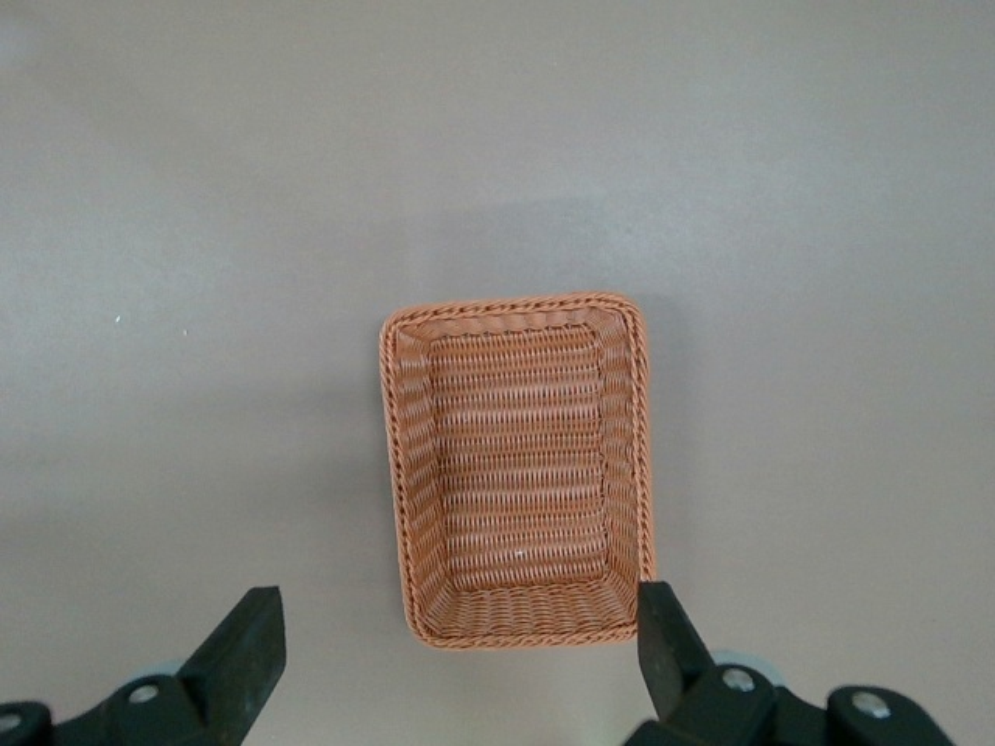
**Question:** Would the wicker basket located at column 516, row 397 make it through a 500 millimetres-wide passage? Write 1 for yes and 0 for no.
**Answer:** 1

**Question:** Estimate the distance from the camera to the wicker basket located at column 516, row 397. [millimeters]
**Answer:** It's roughly 603 millimetres from the lens.

